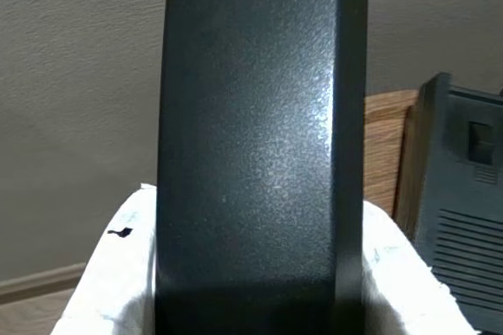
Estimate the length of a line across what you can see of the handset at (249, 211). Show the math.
Real size: about 3.2 cm
Opposite edges: (158, 203), (361, 222)
Apparent size = sqrt((361 - 158)^2 + (222 - 203)^2) = 204 px
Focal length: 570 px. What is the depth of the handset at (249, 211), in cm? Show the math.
Distance from the camera = focal length * real size / apparent size = 570 * 3.2 / 204 = 8.9 cm
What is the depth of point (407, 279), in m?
0.086
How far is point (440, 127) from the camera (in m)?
0.323
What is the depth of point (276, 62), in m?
0.087
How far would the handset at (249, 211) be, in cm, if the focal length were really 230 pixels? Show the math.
Distance from the camera = focal length * real size / apparent size = 230 * 3.2 / 204 = 3.6 cm
